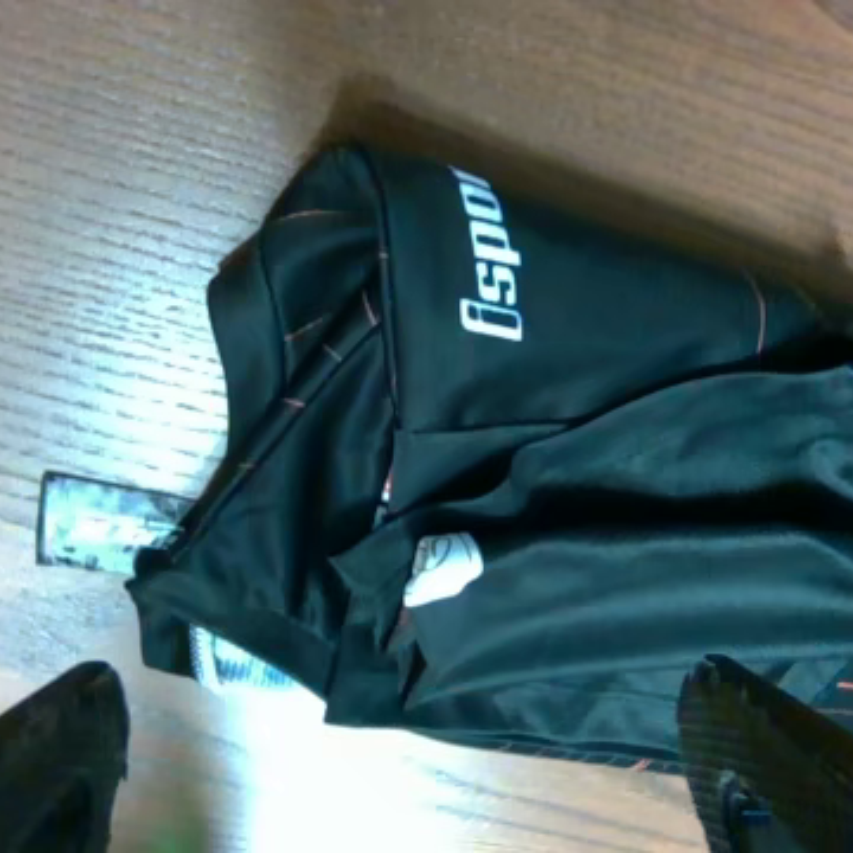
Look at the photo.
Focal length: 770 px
From the camera's viewpoint, the farther of the small white tag at pixel (449,555) and the white logo at pixel (489,318) is the small white tag.
Side to side, the width of the small white tag at pixel (449,555) is about 19 mm.
